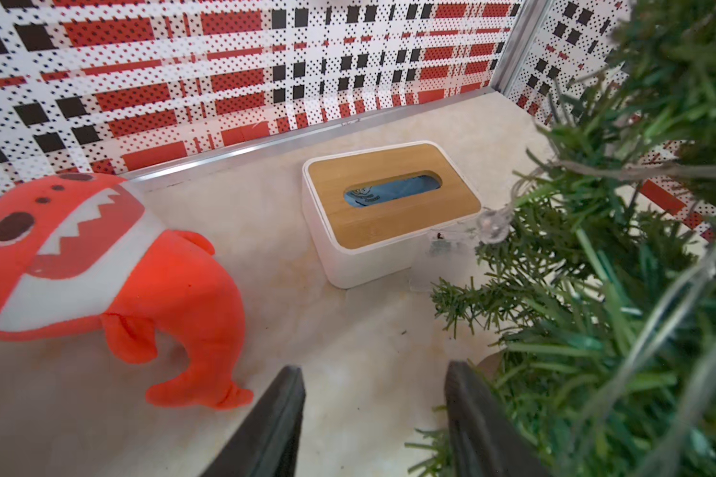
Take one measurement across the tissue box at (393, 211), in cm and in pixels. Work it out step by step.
Physical size ≈ 13.1 cm
Opposite edges: (371, 149), (411, 263)
Size in the image = √((411 − 371)² + (263 − 149)²) = 121 px
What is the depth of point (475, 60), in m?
0.669
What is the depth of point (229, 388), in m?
0.231
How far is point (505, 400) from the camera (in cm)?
12.3
